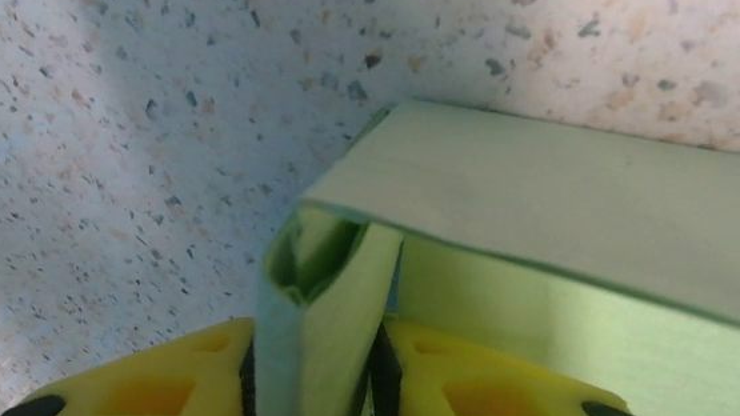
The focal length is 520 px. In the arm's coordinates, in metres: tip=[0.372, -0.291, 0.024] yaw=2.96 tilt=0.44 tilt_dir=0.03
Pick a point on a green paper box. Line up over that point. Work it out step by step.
Green paper box: at (554, 195)
Going straight down, the gripper lands at: (346, 298)
Offset right in the image: about 0.029 m
Offset up in the image: about 0.047 m
Image right, in the arm's axes = (cos(yaw), sin(yaw)) = (cos(2.96), sin(2.96)) = (-0.984, 0.181)
Image up, in the arm's axes = (-sin(yaw), cos(yaw)) = (-0.181, -0.984)
Move = offset right * image right + offset up * image up = 0.029 * (-0.984, 0.181) + 0.047 * (-0.181, -0.984) = (-0.037, -0.041) m
Target = tip + move = (0.372, -0.291) + (-0.037, -0.041) = (0.335, -0.332) m
Distance to move = sqrt((-0.037)^2 + (-0.041)^2) = 0.055 m
Lined up already (within 0.02 m)? 0.055 >= 0.02, so no
